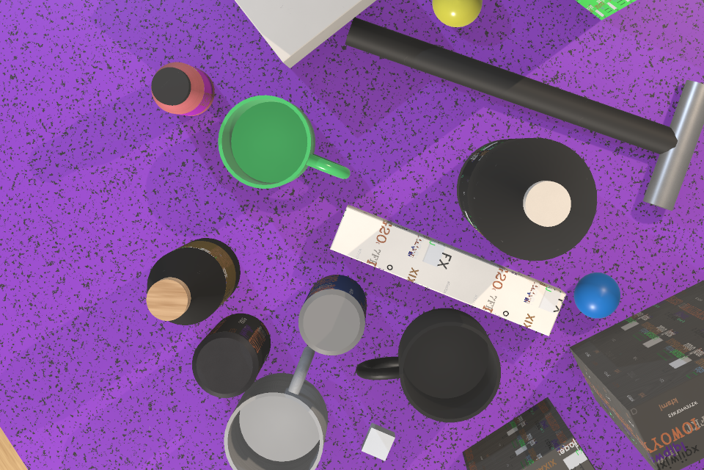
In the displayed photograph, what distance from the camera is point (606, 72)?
123.5cm

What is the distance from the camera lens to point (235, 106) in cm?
116.6

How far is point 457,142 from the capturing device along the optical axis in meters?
1.24

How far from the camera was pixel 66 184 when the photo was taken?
1.25 meters

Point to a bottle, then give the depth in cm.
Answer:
(192,281), 106.6 cm

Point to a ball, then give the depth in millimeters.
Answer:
[597,295], 1207 millimeters

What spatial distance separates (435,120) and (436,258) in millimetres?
125

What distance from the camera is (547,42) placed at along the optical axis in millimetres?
1234

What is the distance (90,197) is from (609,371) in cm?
48.0

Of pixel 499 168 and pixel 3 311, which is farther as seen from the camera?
pixel 3 311

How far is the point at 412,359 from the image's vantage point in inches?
49.21

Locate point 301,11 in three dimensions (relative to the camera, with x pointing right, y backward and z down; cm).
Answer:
(-4.1, -114.8, -18.1)

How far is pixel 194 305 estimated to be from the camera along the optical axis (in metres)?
1.08

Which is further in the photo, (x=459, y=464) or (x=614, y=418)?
(x=459, y=464)

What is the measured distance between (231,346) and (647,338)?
13.04 inches

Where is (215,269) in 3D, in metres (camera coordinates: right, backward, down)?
(-0.107, -1.110, 0.027)

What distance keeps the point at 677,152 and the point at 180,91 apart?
42.6 centimetres

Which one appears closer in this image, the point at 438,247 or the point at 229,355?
the point at 229,355

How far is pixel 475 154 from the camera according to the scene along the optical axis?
1.18 metres
